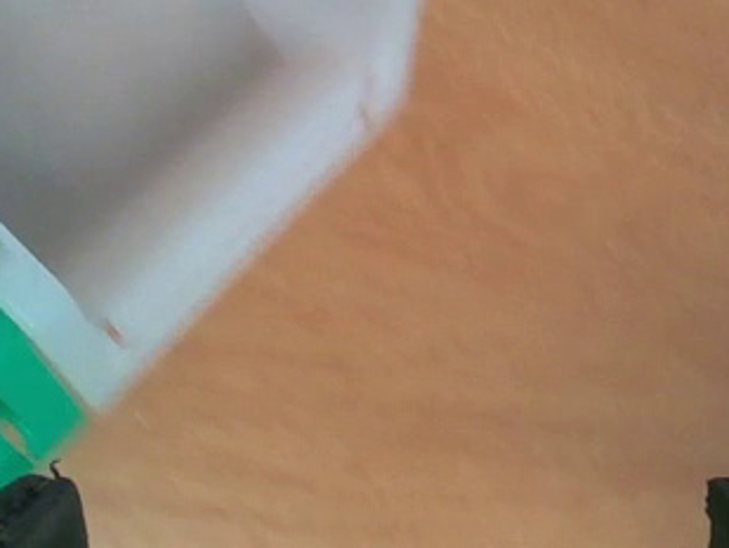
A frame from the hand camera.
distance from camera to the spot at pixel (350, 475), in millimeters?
About 305 millimeters

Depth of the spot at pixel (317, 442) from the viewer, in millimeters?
About 297 millimeters

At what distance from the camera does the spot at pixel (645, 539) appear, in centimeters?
About 38.7 centimeters

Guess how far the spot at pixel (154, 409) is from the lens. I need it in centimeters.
About 26.8 centimeters

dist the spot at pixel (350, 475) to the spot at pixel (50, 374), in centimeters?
About 15.0 centimeters

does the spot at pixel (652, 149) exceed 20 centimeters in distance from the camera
Yes

